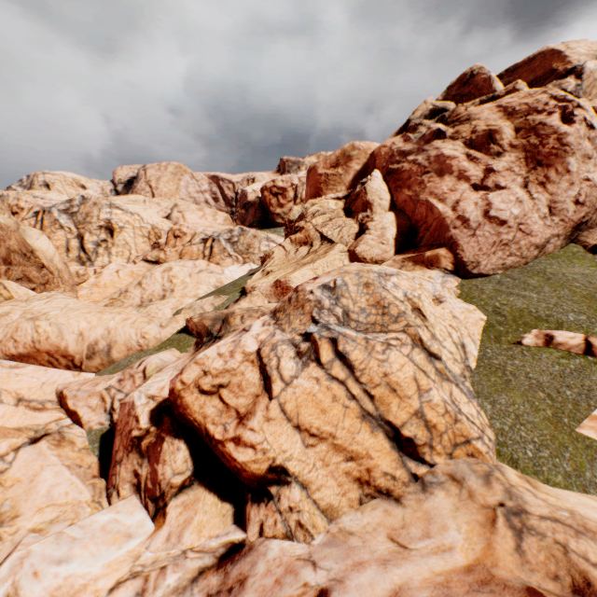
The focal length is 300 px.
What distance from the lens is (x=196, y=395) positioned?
18.3 feet

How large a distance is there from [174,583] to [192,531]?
75cm

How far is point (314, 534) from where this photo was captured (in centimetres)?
450

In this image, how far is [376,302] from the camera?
20.6 feet

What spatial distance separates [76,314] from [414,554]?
11141 millimetres

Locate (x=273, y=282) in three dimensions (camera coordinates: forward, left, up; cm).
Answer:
(1053, 87, 58)

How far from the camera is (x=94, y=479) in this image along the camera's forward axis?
6129mm

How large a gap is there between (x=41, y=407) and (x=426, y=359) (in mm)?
10145

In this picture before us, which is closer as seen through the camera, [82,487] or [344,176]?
[82,487]

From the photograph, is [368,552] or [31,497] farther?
[31,497]

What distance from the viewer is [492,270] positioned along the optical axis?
8906mm

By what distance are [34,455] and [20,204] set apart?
2156 inches

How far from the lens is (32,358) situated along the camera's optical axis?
9.13 meters

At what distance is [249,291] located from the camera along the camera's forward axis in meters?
10.7

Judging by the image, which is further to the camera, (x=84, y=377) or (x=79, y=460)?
(x=84, y=377)

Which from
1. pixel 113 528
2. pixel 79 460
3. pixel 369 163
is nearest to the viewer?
pixel 113 528

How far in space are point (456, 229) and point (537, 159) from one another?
3.24m

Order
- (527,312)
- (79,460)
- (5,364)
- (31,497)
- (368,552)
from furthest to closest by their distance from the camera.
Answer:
(5,364)
(527,312)
(79,460)
(31,497)
(368,552)

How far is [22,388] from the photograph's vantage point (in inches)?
330

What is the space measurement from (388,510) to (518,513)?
180 centimetres

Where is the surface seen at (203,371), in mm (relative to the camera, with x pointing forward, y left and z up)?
(5629, 1785, -1381)

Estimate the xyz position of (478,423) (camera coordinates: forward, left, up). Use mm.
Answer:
(5641, -3393, -2353)

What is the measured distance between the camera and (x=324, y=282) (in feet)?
22.1
